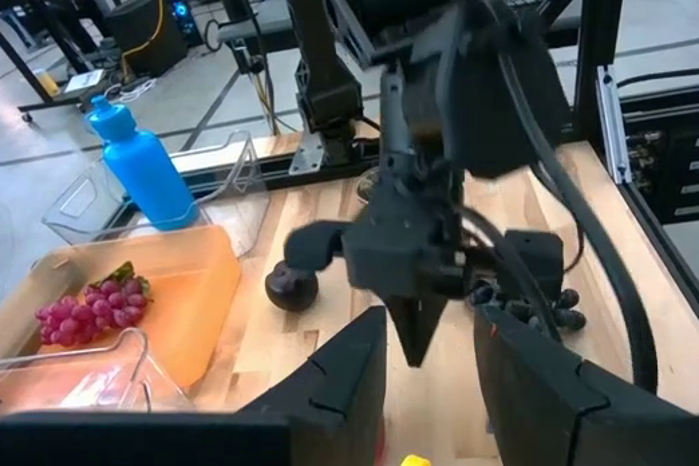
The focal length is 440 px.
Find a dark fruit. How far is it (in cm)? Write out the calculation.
Location: (289, 283)
Opposite edges: (265, 278), (316, 298)
Apparent size = sqrt((316 - 265)**2 + (298 - 278)**2) = 55 px
Actual size ~ 5.9 cm
Distance = focal length * actual size / apparent size = 440 * 5.9 / 55 = 47.2 cm
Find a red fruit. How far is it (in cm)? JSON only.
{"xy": [117, 300], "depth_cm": 50.6}
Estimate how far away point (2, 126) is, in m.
3.919
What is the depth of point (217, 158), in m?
0.782
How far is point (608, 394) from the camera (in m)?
0.063
